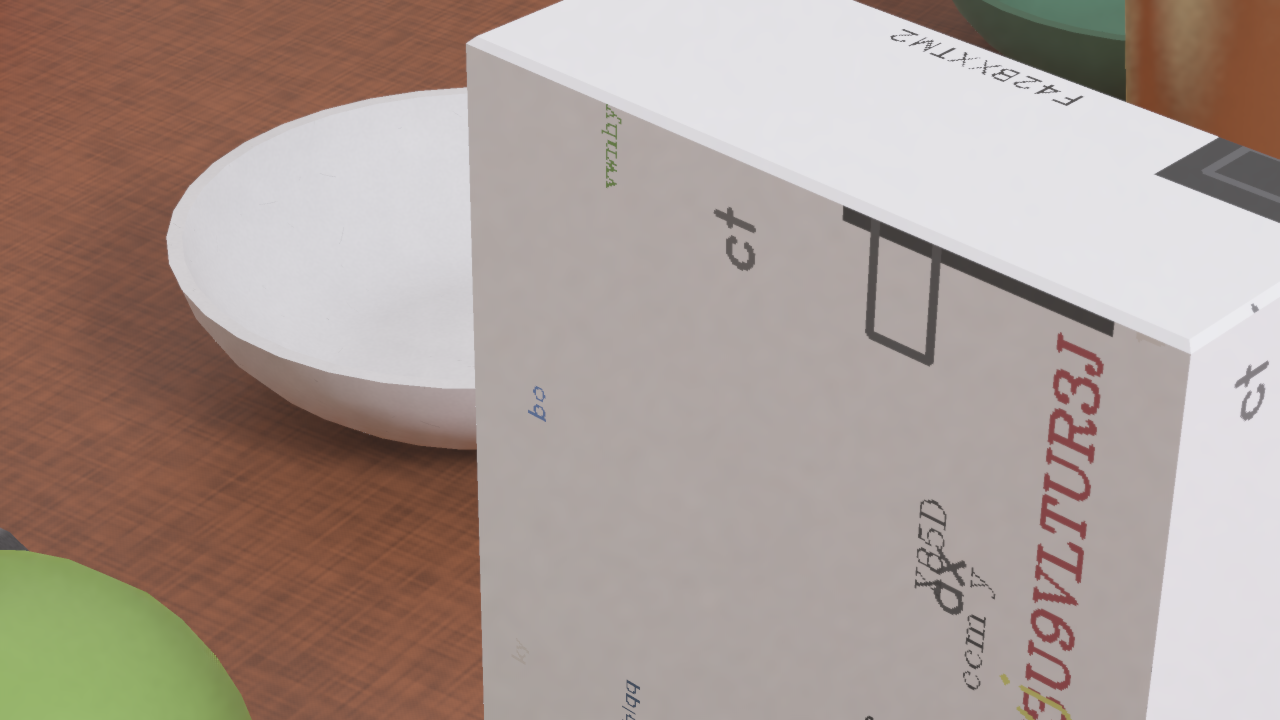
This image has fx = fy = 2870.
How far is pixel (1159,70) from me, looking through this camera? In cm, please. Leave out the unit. 56.6
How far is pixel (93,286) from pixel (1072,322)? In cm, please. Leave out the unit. 39.2
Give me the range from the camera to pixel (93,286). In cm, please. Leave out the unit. 61.2
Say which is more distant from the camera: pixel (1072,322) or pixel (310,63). pixel (310,63)
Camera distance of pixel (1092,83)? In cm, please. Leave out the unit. 66.9
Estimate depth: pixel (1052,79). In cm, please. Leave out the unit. 28.8
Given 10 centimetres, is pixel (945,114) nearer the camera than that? Nope
